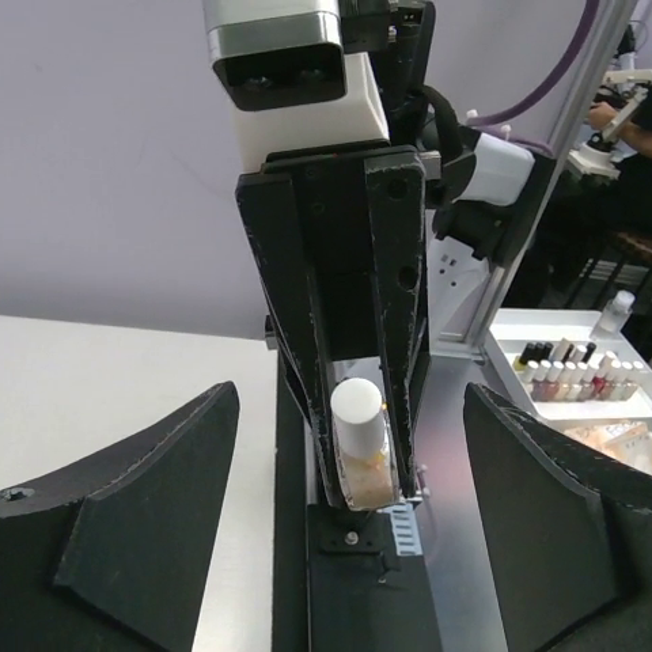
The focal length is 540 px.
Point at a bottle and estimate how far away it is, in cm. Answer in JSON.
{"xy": [618, 309], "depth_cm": 91.4}
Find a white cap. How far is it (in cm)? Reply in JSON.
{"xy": [356, 400], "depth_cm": 16.6}
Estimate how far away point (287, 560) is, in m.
0.56
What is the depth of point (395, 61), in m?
0.24
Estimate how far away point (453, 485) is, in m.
0.68
